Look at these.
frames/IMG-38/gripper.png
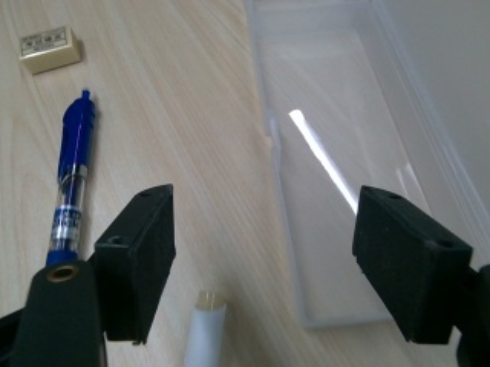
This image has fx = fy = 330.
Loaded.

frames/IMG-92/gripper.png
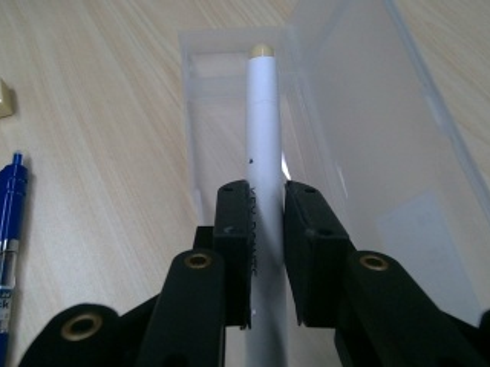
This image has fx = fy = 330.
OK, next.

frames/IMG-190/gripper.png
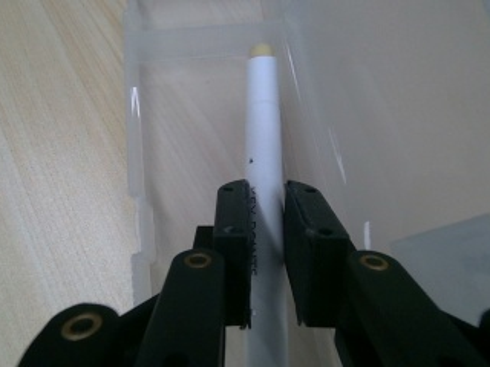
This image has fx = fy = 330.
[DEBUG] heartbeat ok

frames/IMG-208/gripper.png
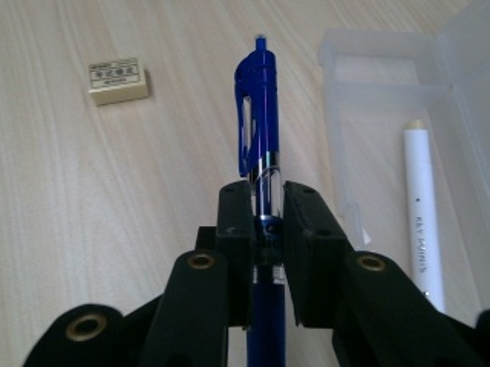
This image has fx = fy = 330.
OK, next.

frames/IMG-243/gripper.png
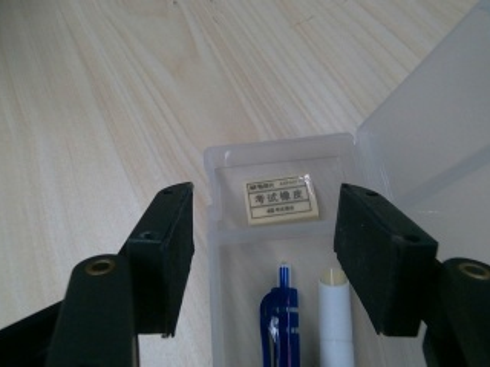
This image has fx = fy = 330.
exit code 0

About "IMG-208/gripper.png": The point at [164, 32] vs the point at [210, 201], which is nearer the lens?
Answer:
The point at [210, 201].
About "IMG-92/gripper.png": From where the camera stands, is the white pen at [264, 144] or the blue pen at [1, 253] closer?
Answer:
The white pen.
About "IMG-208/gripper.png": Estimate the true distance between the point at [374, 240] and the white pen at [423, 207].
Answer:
30 mm.
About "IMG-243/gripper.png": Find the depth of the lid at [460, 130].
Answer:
103 mm.
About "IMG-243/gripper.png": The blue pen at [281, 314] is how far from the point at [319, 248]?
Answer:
37 mm.
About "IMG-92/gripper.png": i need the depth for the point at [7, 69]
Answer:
214 mm.
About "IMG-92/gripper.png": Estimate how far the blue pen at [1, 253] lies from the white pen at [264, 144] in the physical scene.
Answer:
143 mm.
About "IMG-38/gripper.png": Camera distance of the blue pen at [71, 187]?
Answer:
151 mm.
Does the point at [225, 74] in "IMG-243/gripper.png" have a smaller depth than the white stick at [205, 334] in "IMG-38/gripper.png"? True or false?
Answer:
False.
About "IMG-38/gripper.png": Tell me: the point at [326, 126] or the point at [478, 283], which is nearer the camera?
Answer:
The point at [478, 283].
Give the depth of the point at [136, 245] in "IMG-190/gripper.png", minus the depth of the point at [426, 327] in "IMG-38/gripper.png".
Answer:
58 mm.
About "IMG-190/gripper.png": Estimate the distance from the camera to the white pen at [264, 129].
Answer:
104 mm.
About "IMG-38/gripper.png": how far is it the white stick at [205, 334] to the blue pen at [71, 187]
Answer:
91 mm.
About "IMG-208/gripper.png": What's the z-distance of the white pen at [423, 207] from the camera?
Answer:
174 mm.
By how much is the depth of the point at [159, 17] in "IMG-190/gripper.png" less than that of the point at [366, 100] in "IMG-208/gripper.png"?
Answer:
44 mm.
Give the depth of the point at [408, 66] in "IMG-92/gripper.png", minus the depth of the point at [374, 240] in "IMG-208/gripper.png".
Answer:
-47 mm.
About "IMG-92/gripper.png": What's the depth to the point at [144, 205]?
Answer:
183 mm.
